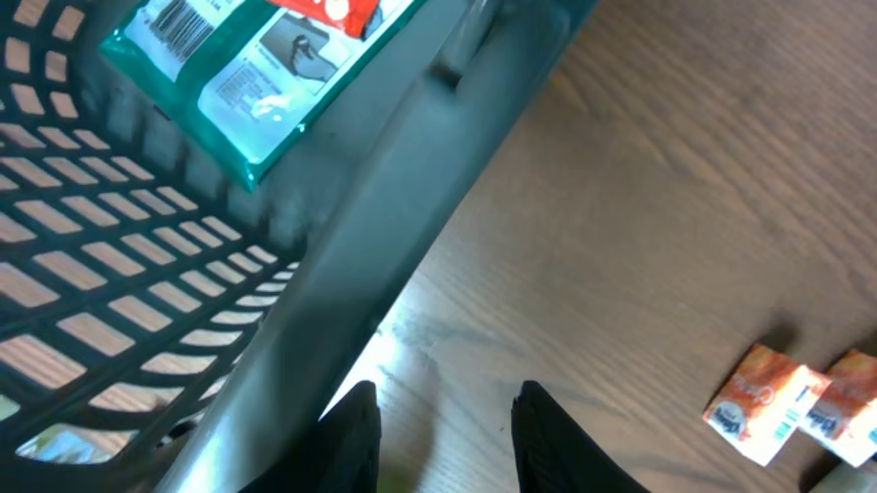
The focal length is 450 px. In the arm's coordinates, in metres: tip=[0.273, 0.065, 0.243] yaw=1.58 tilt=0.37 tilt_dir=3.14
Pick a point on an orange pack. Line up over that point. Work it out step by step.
Orange pack: pixel (772, 390)
Spot straight below the gripper: (438, 261)
Error right in the picture ≈ 0.236 m
Error up in the picture ≈ -0.083 m
Picture right, in the arm's axes = (cos(yaw), sin(yaw)) = (cos(1.58), sin(1.58)) = (-0.009, 1.000)
Picture up, in the arm's axes = (-sin(yaw), cos(yaw)) = (-1.000, -0.009)
Move = error right × picture right + error up × picture up = 0.236 × (-0.009, 1.000) + (-0.083) × (-1.000, -0.009) = (0.081, 0.237) m
New position = tip + move = (0.273, 0.065) + (0.081, 0.237) = (0.354, 0.302) m
Distance to move = √(0.081² + 0.237²) = 0.250 m
Lined up to begin with (within 0.02 m)? 0.250 ≥ 0.02, so no
